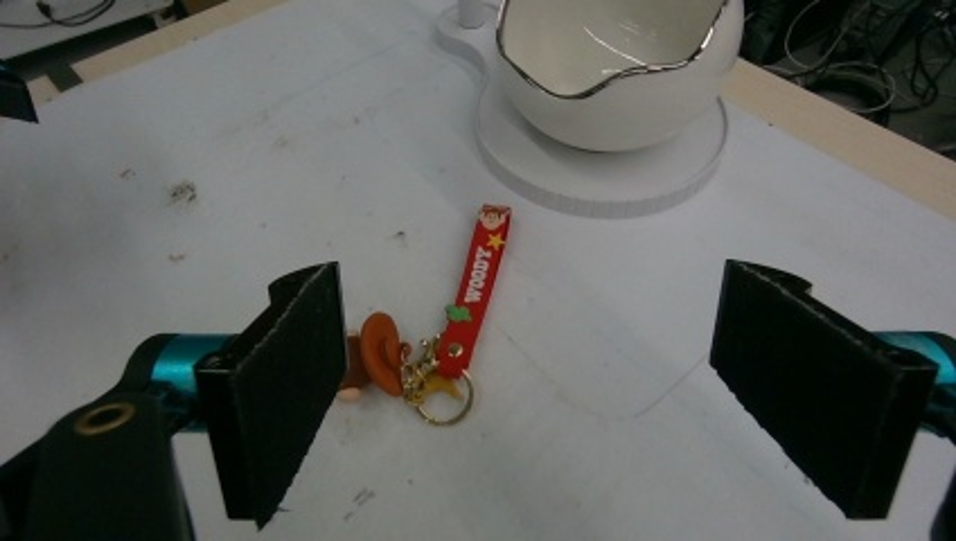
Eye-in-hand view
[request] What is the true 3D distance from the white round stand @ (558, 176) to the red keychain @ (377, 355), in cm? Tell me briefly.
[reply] Roughly 15.2 centimetres.
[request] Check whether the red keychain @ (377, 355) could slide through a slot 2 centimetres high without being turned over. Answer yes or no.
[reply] No
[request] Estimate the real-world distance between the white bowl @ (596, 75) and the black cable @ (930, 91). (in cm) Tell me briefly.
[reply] Somewhere around 142.9 centimetres.
